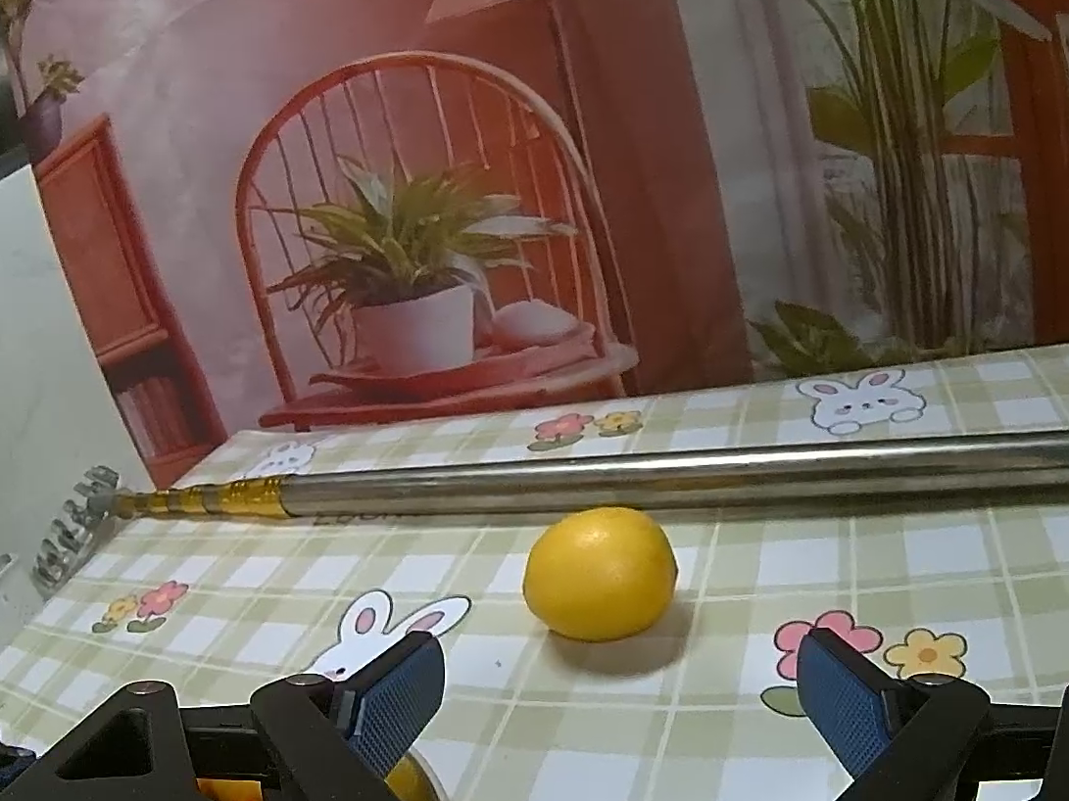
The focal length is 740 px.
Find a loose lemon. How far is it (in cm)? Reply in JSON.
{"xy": [601, 572], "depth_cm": 27.8}
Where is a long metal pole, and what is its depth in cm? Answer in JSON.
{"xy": [753, 471], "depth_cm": 34.8}
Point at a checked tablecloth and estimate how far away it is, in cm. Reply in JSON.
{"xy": [1046, 627], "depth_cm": 23.9}
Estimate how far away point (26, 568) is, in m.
1.00
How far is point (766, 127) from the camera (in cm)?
58.7
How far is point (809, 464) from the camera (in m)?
0.34
